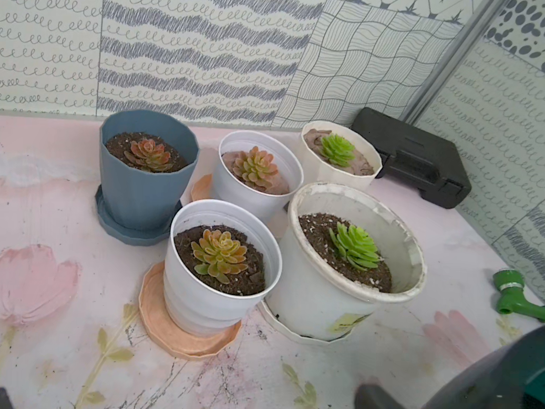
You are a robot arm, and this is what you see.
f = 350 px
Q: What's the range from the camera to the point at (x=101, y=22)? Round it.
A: Maybe 0.55 m.
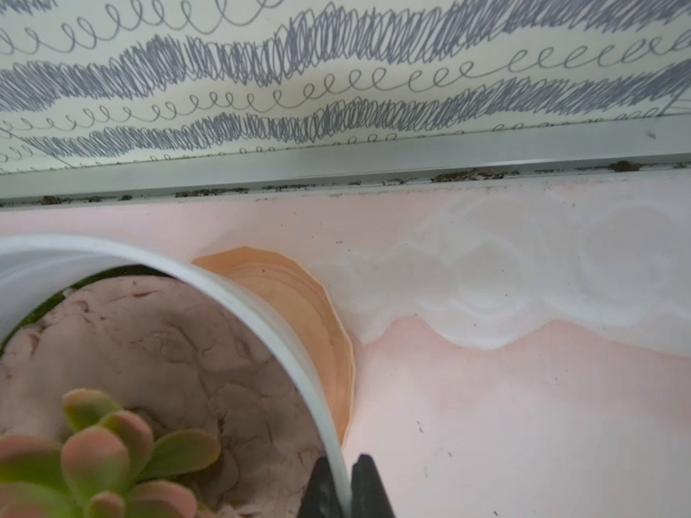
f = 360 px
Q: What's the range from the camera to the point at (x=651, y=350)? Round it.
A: Maybe 0.16 m.
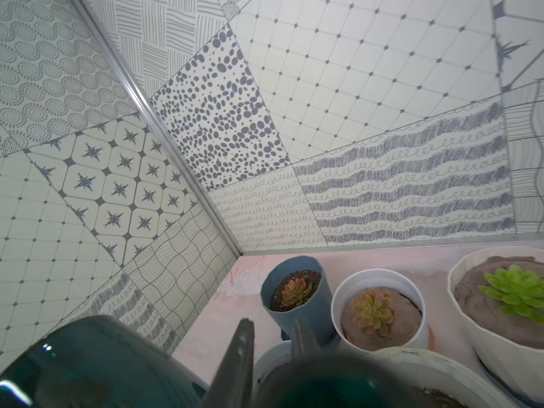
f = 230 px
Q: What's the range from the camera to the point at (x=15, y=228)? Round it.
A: Maybe 0.48 m.
